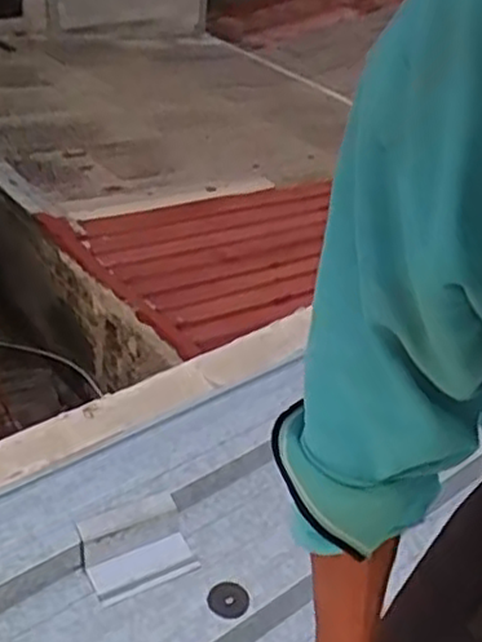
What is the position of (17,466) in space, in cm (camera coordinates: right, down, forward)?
(-51.2, 33.5, 172.2)

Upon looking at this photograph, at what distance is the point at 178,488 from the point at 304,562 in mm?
320

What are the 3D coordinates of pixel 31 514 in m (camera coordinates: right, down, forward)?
(-0.436, 0.404, 1.561)

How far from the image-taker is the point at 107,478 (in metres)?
1.67

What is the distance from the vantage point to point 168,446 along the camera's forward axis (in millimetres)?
1750

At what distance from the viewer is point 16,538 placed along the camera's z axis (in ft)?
4.92

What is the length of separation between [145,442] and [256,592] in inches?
19.82

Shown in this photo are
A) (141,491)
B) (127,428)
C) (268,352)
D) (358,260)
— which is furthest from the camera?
(268,352)

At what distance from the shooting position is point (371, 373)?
397 millimetres

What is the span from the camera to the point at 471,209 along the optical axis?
0.29m

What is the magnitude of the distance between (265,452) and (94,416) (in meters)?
0.45

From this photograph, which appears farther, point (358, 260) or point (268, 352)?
point (268, 352)

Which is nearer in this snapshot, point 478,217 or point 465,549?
point 478,217

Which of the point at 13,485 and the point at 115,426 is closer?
the point at 13,485

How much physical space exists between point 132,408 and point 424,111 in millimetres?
1698

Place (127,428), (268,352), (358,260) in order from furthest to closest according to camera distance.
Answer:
(268,352) → (127,428) → (358,260)

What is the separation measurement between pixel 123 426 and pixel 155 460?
0.20 m

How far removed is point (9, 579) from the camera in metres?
1.41

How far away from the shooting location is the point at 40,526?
1.53 metres

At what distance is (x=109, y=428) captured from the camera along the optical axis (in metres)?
1.86

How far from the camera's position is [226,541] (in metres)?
1.59

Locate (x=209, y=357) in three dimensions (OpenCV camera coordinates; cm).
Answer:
(-8.7, 10.3, 213.4)

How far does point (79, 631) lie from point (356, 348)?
1181 mm
